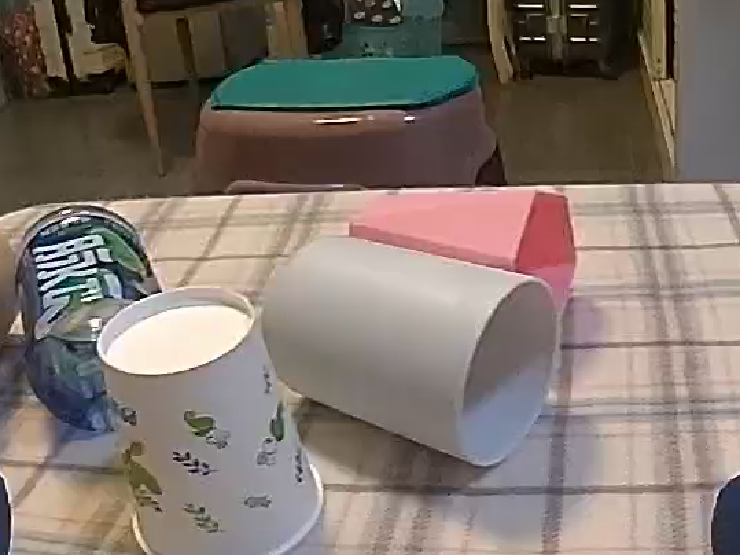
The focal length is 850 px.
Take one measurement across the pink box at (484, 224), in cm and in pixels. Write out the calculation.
Actual span: about 8.8 cm
Edge pixels: (400, 194), (575, 258)
Span in the image = sqrt((575 - 400)^2 + (258 - 194)^2) = 186 px
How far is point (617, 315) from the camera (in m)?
0.389
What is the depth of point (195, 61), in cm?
264.5
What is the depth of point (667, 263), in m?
0.423
